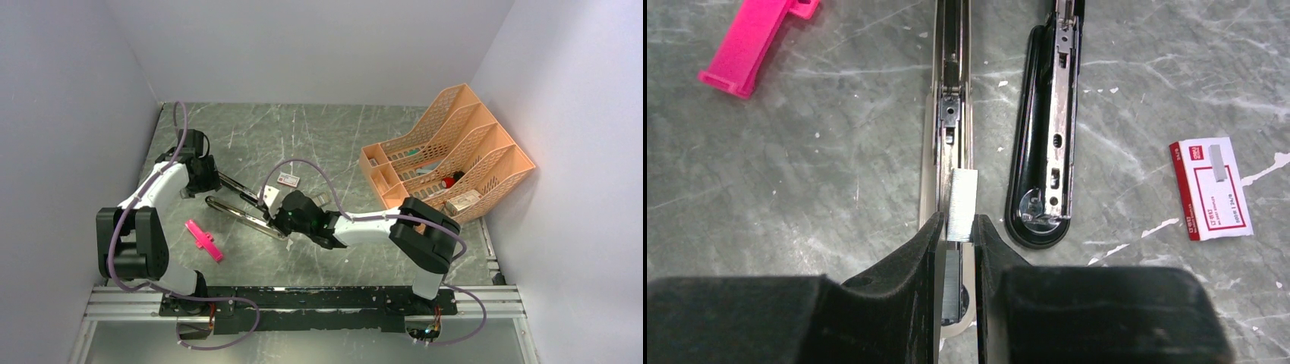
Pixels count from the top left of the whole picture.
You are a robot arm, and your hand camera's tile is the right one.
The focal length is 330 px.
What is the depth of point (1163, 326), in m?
0.030
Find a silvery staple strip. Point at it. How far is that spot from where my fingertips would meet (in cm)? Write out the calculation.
Where the fingertips would meet: at (961, 222), depth ~ 14.9 cm
Silvery staple strip: at (961, 204), depth ~ 15.2 cm
Ahead = object depth - fingertip depth = 15.2 - 14.9 = 0.3 cm
Right of the fingertips ~ 0.0 cm
Down from the fingertips ~ -0.7 cm
Total distance = sqrt(ahead**2 + right**2 + down**2) = sqrt(0.3**2 + 0.0**2 + (-0.7)**2) = 0.8 cm
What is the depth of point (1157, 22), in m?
0.256
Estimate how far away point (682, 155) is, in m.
0.205
